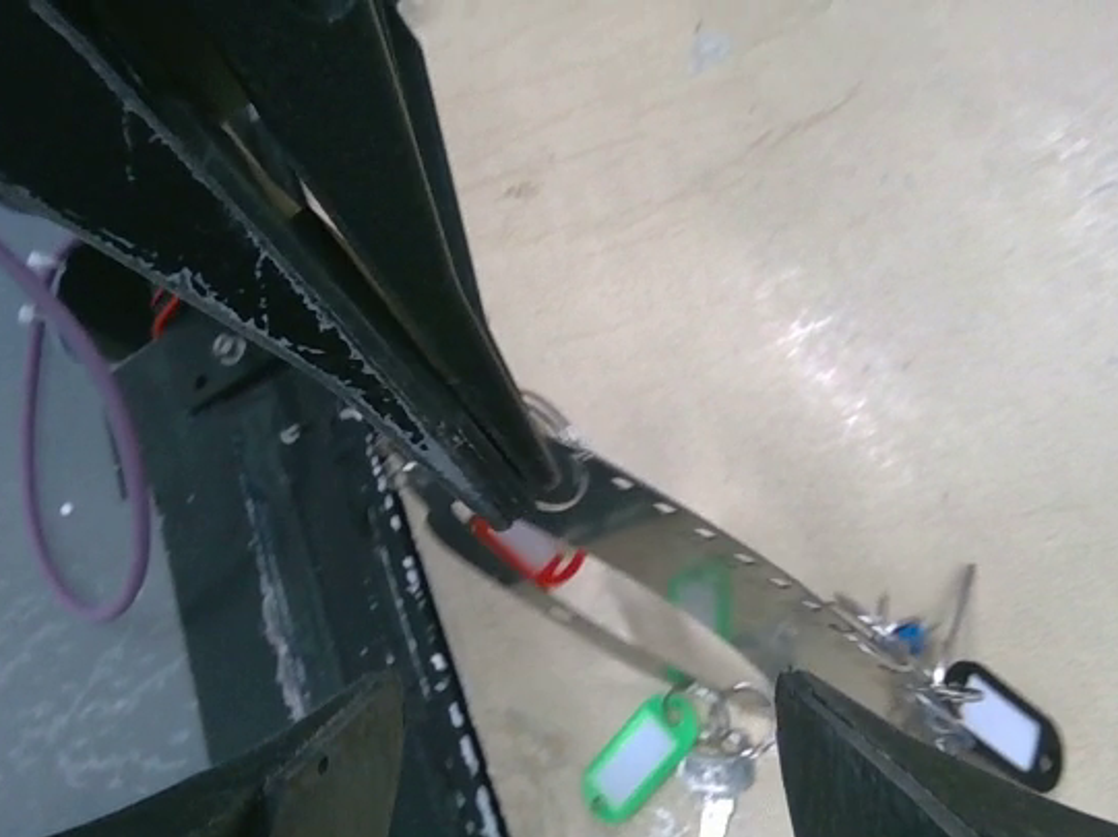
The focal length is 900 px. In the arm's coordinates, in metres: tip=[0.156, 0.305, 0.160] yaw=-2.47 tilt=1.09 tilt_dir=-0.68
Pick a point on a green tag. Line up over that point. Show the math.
Green tag: at (637, 763)
Spot straight below the gripper: (774, 693)
Error right in the picture: about -0.046 m
Error up in the picture: about -0.022 m
Picture right, in the arm's axes = (cos(yaw), sin(yaw)) = (cos(-2.47), sin(-2.47)) = (-0.783, -0.622)
Picture up, in the arm's axes = (-sin(yaw), cos(yaw)) = (0.622, -0.783)
Move = error right * picture right + error up * picture up = -0.046 * (-0.783, -0.622) + (-0.022) * (0.622, -0.783) = (0.022, 0.046) m
Goal = tip + move = (0.156, 0.305) + (0.022, 0.046) = (0.178, 0.351) m
Length of the move = sqrt(0.022^2 + 0.046^2) = 0.051 m
Lined up before the move (within 0.02 m)? 0.051 >= 0.02, so no
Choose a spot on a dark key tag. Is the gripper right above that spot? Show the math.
Dark key tag: at (1013, 732)
Spot straight below the gripper: (774, 693)
Error right in the picture: about 0.067 m
Error up in the picture: about -0.012 m
Picture right, in the arm's axes = (cos(yaw), sin(yaw)) = (cos(-2.47), sin(-2.47)) = (-0.783, -0.622)
Picture up, in the arm's axes = (-sin(yaw), cos(yaw)) = (0.622, -0.783)
Move = error right * picture right + error up * picture up = 0.067 * (-0.783, -0.622) + (-0.012) * (0.622, -0.783) = (-0.060, -0.032) m
Goal = tip + move = (0.156, 0.305) + (-0.060, -0.032) = (0.096, 0.273) m
Length of the move = sqrt((-0.060)^2 + (-0.032)^2) = 0.068 m
Lined up (within 0.02 m)? 0.068 >= 0.02, so no
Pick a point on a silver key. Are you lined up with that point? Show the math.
Silver key: at (716, 773)
Spot straight below the gripper: (774, 693)
Error right in the picture: about -0.020 m
Error up in the picture: about -0.025 m
Picture right, in the arm's axes = (cos(yaw), sin(yaw)) = (cos(-2.47), sin(-2.47)) = (-0.783, -0.622)
Picture up, in the arm's axes = (-sin(yaw), cos(yaw)) = (0.622, -0.783)
Move = error right * picture right + error up * picture up = -0.020 * (-0.783, -0.622) + (-0.025) * (0.622, -0.783) = (0.000, 0.032) m
Goal = tip + move = (0.156, 0.305) + (0.000, 0.032) = (0.156, 0.337) m
Length of the move = sqrt(0.000^2 + 0.032^2) = 0.032 m
Lined up (within 0.02 m)? 0.032 >= 0.02, so no
